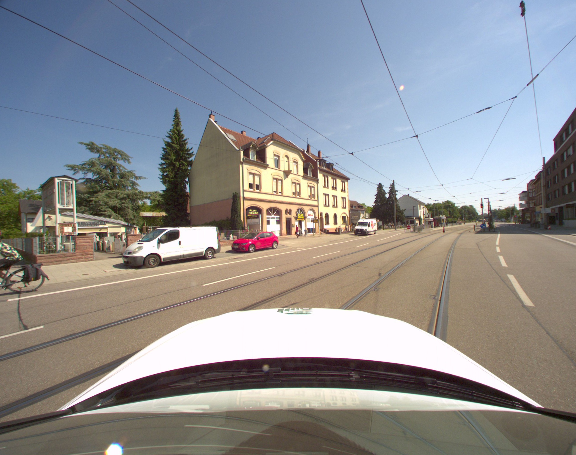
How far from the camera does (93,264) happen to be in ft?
37.7

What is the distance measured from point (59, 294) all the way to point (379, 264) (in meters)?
10.4

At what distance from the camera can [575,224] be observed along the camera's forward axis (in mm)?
29999

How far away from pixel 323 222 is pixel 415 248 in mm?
24735

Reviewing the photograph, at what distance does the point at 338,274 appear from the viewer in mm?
6934

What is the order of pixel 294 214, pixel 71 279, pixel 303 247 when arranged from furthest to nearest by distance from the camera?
1. pixel 294 214
2. pixel 303 247
3. pixel 71 279

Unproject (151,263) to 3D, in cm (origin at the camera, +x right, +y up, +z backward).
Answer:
(-683, -178, -1043)

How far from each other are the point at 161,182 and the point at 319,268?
30930mm

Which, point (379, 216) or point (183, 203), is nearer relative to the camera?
point (183, 203)

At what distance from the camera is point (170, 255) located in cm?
1108

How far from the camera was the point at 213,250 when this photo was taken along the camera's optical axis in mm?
13181

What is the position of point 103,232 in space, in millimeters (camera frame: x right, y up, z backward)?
(-20891, -723, -23917)

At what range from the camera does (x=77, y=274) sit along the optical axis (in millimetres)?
9273

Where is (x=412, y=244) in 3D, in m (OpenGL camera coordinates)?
(9.02, -1.36, -16.16)

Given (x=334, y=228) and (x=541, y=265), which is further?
(x=334, y=228)

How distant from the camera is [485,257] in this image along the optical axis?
9.26 metres

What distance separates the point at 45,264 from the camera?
652 centimetres

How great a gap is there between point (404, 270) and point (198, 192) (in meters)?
29.4

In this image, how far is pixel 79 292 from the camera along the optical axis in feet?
20.7

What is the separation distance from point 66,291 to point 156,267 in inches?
164

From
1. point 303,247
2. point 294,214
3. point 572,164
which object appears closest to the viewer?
point 303,247

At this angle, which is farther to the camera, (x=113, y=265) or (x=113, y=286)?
(x=113, y=265)

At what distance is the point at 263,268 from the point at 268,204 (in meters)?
19.3
